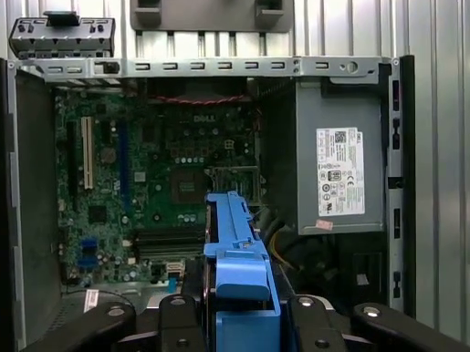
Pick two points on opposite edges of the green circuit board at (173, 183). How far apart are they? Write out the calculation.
Real size: about 24.8 cm
Edge pixels: (58, 187), (263, 181)
Size in the image = sqrt((263 - 58)^2 + (187 - 181)^2) = 205 px
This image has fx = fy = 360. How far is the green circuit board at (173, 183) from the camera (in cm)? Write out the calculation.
Depth = focal length * real size / size in the image = 360 * 24.8 / 205 = 43.6 cm
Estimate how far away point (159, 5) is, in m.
0.44
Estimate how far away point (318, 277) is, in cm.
46.4
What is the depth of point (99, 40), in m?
0.32
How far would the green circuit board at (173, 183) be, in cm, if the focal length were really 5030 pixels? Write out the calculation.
Depth = focal length * real size / size in the image = 5030 * 24.8 / 205 = 608.5 cm
